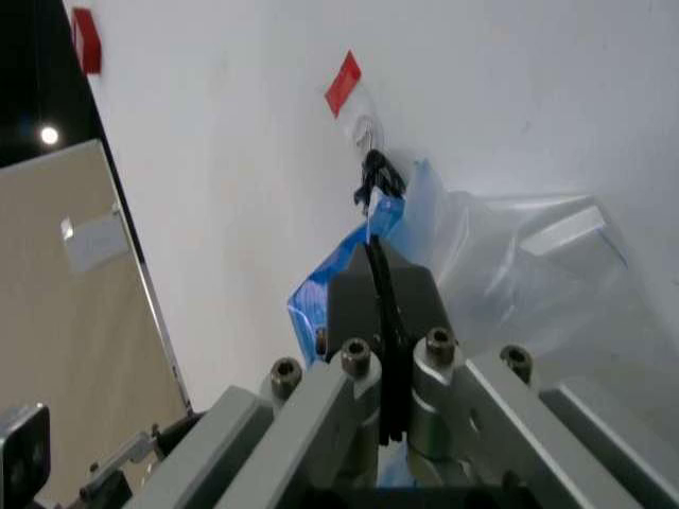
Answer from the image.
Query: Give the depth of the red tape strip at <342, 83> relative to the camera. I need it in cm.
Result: about 36.6cm
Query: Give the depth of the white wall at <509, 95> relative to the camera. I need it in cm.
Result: about 25.7cm
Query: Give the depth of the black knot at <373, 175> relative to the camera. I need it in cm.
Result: about 33.1cm
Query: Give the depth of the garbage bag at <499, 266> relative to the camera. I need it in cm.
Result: about 25.9cm
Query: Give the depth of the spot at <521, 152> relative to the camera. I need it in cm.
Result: about 25.8cm
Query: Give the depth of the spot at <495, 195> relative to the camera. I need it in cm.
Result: about 27.5cm
